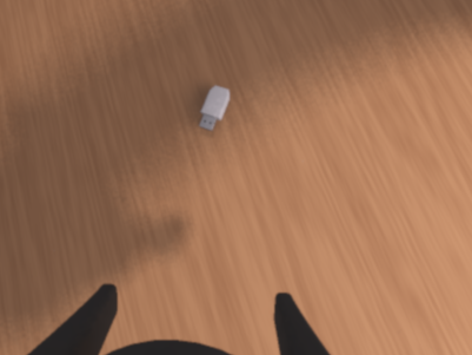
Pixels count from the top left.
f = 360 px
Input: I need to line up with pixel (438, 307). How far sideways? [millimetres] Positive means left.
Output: -163
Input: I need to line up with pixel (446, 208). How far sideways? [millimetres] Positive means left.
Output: -177
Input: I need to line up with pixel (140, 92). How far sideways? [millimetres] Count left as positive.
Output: +69
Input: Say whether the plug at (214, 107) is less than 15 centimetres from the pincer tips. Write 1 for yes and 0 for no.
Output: 0
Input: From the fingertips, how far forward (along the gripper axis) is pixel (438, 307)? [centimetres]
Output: 10.2
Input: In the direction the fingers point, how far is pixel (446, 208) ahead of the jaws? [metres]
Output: 0.130
